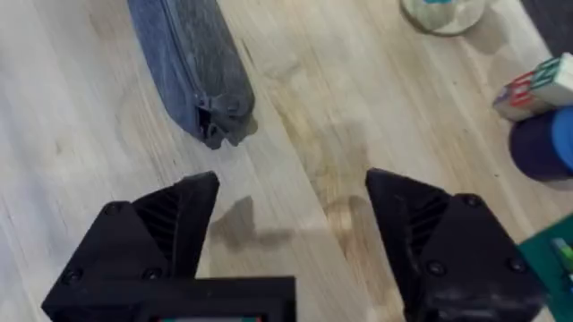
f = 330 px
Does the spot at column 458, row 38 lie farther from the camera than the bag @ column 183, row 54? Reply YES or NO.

YES

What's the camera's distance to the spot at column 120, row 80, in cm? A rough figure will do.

33 cm

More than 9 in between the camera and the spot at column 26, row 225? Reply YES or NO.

YES

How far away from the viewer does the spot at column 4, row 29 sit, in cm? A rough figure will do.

33 cm

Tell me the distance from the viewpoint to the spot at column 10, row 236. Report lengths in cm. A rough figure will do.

30 cm

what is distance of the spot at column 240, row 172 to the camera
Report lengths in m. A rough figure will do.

0.33 m

